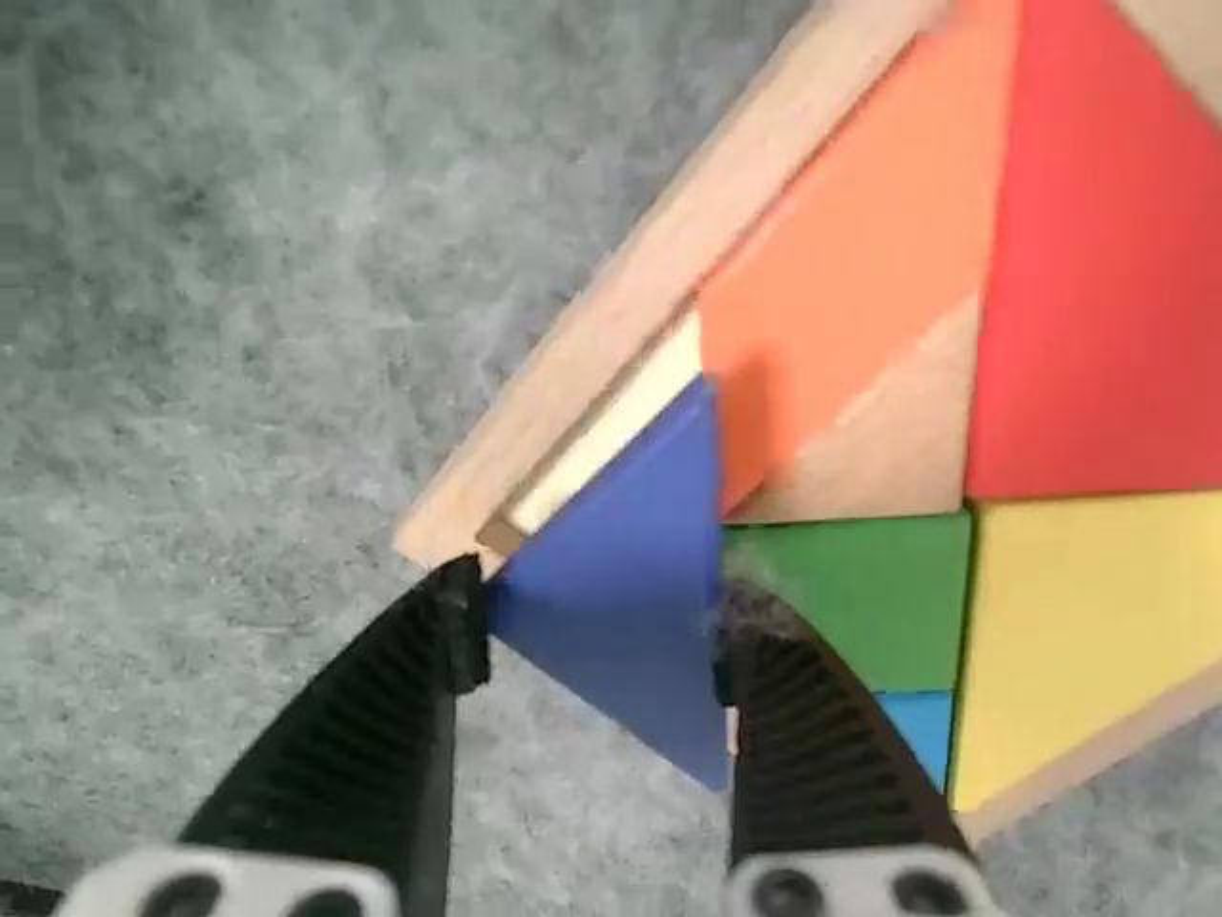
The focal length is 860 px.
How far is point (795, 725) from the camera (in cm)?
9.8
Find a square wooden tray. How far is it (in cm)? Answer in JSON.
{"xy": [650, 258], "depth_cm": 10.9}
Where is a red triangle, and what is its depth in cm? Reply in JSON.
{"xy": [1098, 287], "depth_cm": 10.5}
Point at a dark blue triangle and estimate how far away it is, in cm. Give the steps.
Pixel: (621, 575)
Endpoints: (487, 587), (718, 581)
Span in the image = sqrt((718 - 487)^2 + (587 - 581)^2) = 231 px
Real span ≈ 3.4 cm
Distance from the camera = focal length * real span / span in the image = 860 * 3.4 / 231 = 12.7 cm
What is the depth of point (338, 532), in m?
0.145
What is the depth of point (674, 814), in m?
0.176
